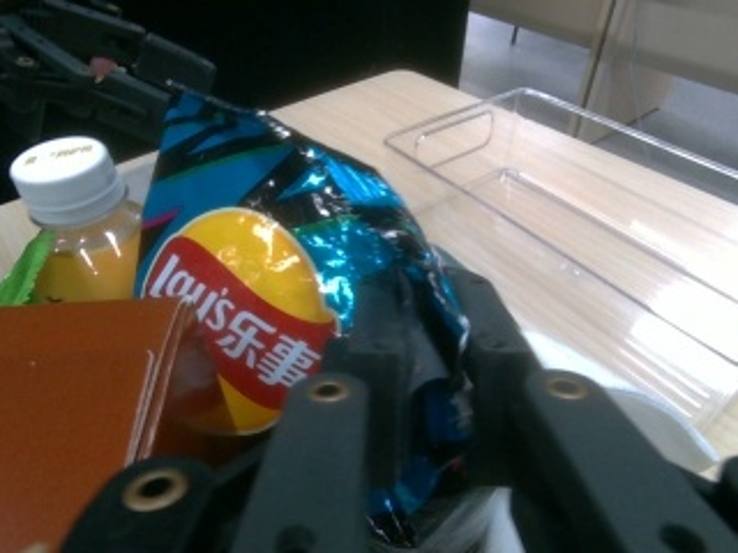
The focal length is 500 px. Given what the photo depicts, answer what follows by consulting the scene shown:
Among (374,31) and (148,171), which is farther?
(374,31)

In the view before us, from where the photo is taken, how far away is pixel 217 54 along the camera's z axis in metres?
1.26

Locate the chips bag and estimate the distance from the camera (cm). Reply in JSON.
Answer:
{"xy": [277, 231], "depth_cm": 10.9}

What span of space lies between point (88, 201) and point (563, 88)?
2.21 metres

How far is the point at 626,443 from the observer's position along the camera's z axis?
0.06 meters

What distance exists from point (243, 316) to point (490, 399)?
0.05 meters

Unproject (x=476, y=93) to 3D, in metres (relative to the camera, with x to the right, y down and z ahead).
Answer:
(0.435, -0.744, 2.029)

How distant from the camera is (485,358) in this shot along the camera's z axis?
7.9 centimetres

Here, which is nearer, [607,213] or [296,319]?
[296,319]

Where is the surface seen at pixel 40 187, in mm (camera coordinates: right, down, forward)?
(-102, -28, 156)

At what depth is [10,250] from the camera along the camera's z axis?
0.39m

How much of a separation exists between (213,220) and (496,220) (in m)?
0.33

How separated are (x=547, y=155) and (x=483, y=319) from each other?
44.3cm

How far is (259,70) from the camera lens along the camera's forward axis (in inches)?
52.78

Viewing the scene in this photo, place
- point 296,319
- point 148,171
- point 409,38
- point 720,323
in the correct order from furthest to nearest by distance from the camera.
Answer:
point 409,38 → point 148,171 → point 720,323 → point 296,319

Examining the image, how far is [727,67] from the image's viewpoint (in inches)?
50.52

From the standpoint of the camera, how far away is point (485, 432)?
8.0cm

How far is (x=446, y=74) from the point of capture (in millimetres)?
1398
